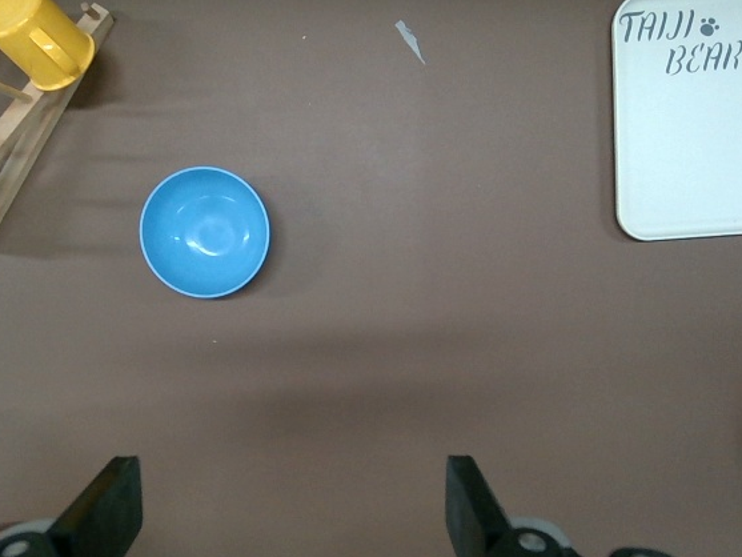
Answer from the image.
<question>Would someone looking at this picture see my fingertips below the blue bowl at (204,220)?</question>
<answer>yes</answer>
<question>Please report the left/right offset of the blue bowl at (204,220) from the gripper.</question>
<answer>left 12.5 cm</answer>
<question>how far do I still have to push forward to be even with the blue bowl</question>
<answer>40.8 cm</answer>
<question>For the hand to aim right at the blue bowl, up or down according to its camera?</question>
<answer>up</answer>
